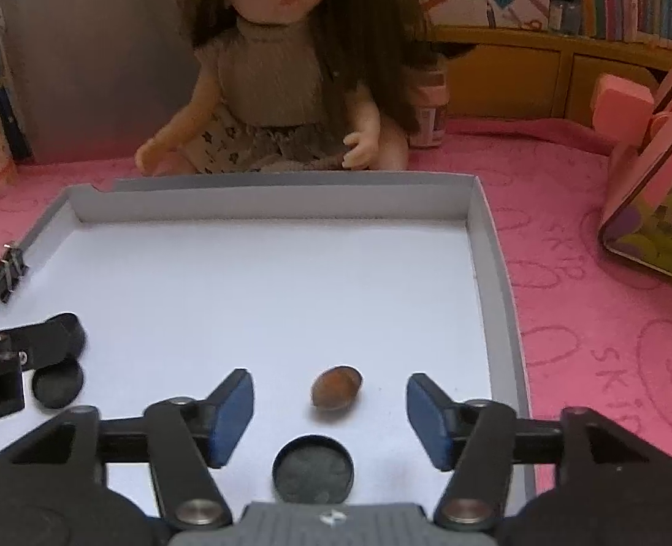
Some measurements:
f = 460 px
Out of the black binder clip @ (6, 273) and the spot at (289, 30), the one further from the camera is the spot at (289, 30).
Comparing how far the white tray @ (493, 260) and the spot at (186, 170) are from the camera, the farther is the spot at (186, 170).
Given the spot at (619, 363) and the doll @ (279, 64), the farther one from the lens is the doll @ (279, 64).
